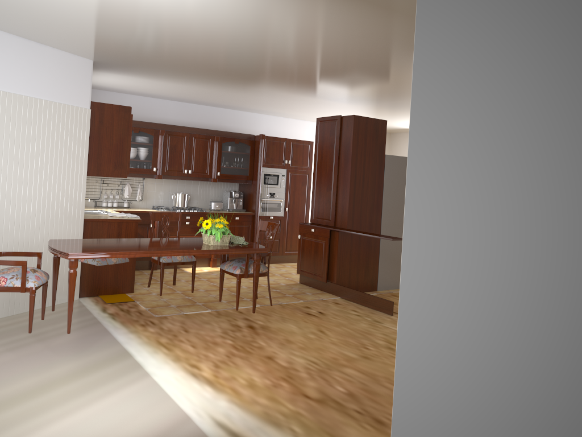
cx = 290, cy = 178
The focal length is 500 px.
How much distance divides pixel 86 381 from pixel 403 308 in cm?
246

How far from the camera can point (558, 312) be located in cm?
206

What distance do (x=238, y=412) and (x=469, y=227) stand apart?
6.13 feet

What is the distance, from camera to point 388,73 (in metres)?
4.91

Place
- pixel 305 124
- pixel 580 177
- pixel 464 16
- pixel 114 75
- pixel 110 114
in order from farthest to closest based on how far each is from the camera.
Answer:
pixel 305 124
pixel 114 75
pixel 110 114
pixel 580 177
pixel 464 16

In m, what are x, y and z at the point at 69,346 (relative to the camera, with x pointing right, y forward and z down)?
(-1.66, 3.77, 1.26)

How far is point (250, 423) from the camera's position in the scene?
2742 millimetres

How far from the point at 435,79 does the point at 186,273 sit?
5.74m

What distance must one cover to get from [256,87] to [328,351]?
131 inches

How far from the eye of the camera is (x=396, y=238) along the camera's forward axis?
5273 millimetres

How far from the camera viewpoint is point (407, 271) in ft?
5.08

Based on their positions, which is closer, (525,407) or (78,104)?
(525,407)

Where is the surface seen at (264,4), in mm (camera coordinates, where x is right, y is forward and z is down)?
(-169, 3211, -1111)

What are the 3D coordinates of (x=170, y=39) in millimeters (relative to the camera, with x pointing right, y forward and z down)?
(-1001, 4183, -1154)

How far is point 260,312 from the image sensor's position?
5.08 metres

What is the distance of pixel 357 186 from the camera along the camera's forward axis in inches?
244

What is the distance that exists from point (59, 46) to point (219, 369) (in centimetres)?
325

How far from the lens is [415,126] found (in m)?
1.55

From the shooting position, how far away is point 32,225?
15.1 ft

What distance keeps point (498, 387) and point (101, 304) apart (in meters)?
4.17

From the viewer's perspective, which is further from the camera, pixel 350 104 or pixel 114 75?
pixel 350 104

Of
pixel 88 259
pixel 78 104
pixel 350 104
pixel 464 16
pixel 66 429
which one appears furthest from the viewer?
pixel 350 104

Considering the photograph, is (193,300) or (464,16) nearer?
(464,16)
